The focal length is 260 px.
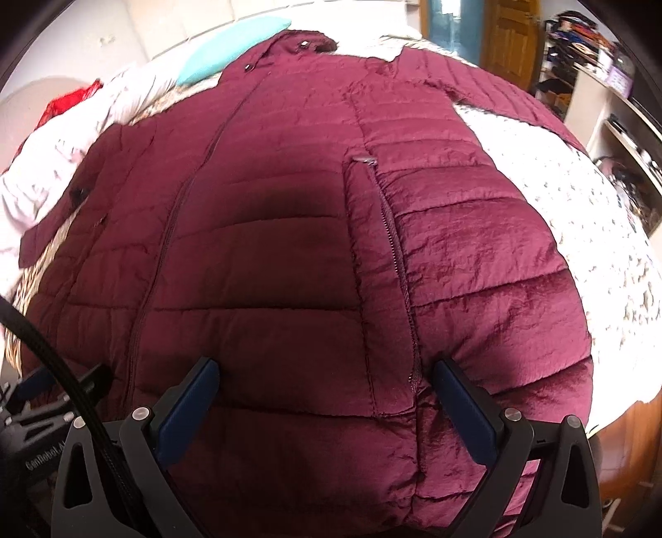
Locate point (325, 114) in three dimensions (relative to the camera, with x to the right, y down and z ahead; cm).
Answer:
(-0.1, -15.2, 19.1)

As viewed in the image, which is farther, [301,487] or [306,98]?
[306,98]

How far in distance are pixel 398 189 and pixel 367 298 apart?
71mm

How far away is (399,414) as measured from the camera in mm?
90

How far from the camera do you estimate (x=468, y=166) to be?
0.14 metres

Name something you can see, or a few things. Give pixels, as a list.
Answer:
- black braided cable (50, 364)

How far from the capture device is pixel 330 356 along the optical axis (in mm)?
102

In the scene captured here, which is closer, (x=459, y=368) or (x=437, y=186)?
(x=459, y=368)

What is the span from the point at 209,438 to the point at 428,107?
28.9cm

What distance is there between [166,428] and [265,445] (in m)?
0.05

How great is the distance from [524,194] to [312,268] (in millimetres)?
186

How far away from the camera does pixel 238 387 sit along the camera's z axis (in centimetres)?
10.1

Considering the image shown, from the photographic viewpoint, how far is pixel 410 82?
213 millimetres

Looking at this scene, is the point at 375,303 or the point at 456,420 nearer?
the point at 456,420

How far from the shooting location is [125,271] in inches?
5.70

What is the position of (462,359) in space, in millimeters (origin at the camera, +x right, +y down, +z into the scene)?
(56, 30, 91)

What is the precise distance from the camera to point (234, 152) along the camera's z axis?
18.8cm

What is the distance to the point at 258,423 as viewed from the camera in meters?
0.10
